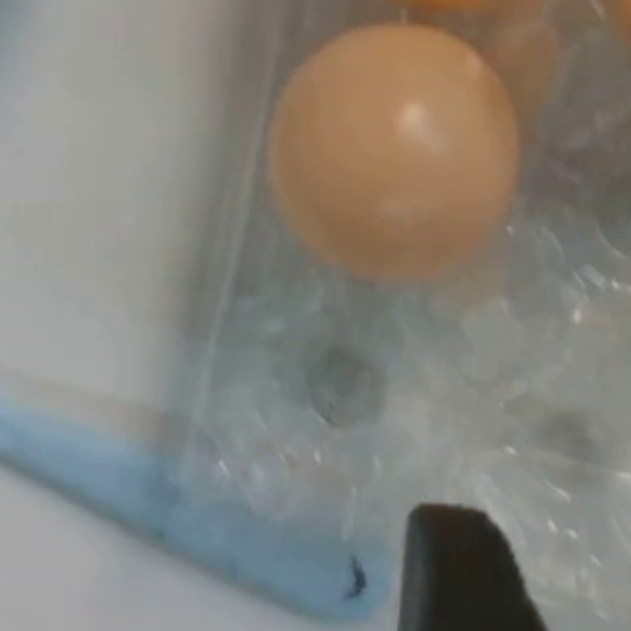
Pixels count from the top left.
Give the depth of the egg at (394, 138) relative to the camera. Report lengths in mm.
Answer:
198 millimetres or so.
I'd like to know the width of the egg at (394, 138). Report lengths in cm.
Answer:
Maybe 4.3 centimetres.
